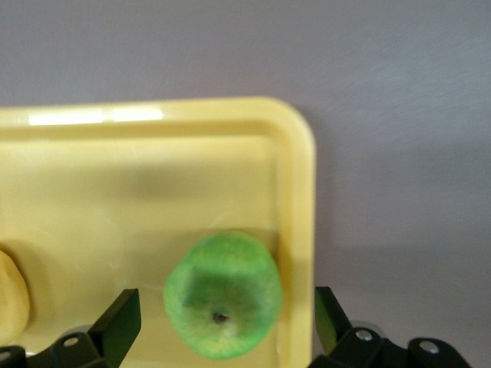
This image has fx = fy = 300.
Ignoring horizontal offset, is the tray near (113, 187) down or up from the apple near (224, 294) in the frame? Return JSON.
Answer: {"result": "up"}
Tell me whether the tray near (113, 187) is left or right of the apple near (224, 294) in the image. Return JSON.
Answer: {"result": "left"}
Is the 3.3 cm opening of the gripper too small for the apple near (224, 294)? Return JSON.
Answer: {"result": true}
